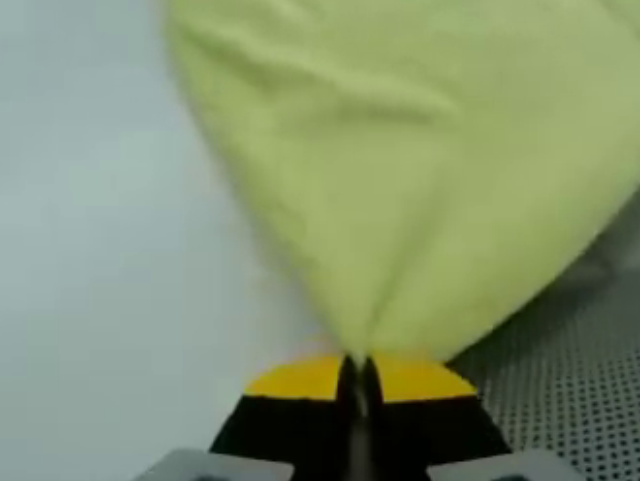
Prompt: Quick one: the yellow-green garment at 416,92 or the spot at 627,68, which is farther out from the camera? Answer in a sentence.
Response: Depth comparison of the spot at 627,68 and the yellow-green garment at 416,92: the farther is the spot at 627,68.

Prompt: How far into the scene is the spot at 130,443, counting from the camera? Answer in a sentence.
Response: The distance between the camera and the spot at 130,443 comes out to 131 mm.

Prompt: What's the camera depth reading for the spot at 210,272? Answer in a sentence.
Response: Along the camera's viewing axis, the spot at 210,272 is 147 mm out.

